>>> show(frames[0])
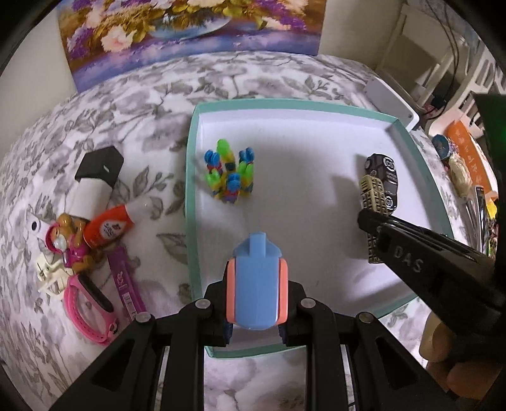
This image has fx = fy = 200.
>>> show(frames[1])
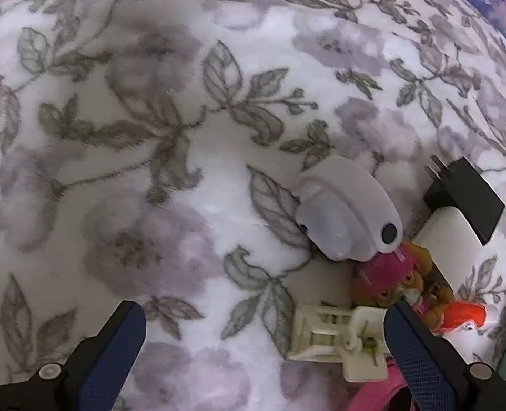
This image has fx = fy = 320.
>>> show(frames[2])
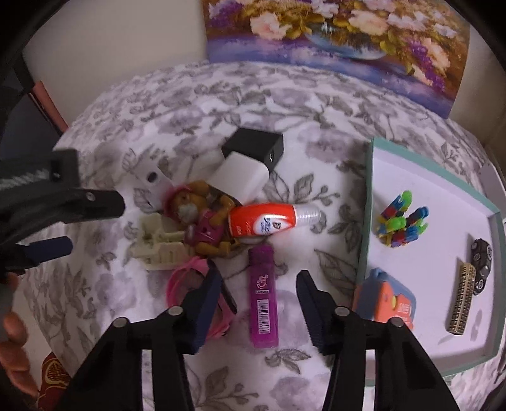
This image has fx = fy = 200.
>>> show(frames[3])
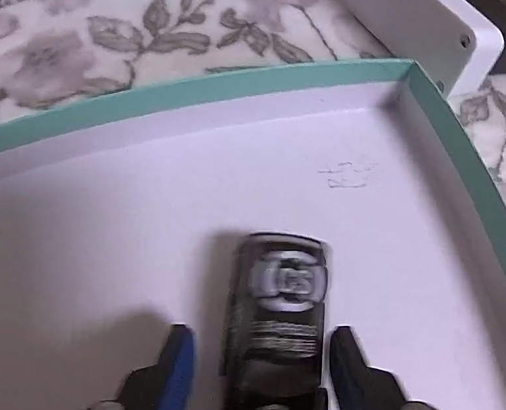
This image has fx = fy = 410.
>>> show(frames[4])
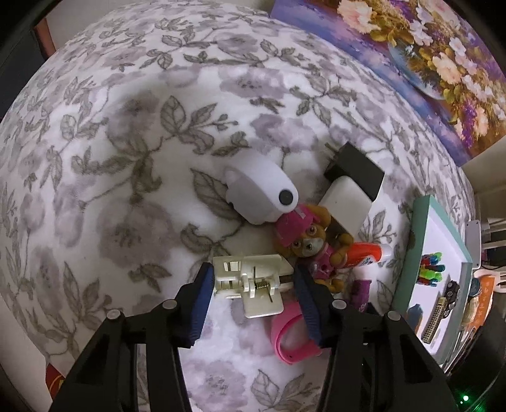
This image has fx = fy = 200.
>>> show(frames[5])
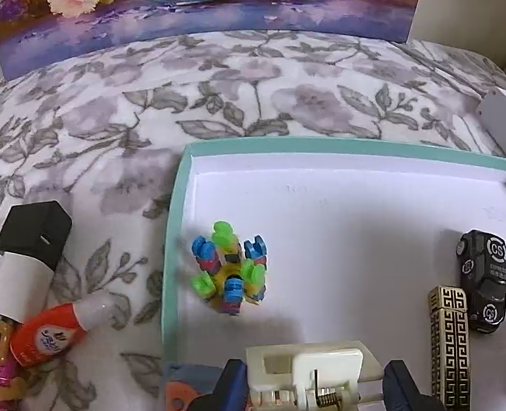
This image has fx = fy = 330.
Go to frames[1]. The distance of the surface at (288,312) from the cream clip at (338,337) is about 40mm.
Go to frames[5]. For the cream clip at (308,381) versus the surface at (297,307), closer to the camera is the cream clip at (308,381).
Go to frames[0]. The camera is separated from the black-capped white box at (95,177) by 145mm.
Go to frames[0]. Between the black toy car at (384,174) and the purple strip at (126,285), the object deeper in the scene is the black toy car.
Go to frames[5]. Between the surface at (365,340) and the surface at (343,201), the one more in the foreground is the surface at (365,340).
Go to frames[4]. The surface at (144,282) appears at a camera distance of 130mm.
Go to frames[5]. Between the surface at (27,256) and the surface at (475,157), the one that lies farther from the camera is the surface at (475,157).
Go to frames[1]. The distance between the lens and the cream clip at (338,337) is 134mm.
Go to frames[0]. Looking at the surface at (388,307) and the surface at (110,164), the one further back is the surface at (110,164).
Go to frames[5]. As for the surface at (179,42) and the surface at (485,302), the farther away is the surface at (179,42).
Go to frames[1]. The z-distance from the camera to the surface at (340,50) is 214mm.
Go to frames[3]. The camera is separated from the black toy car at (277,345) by 109mm.
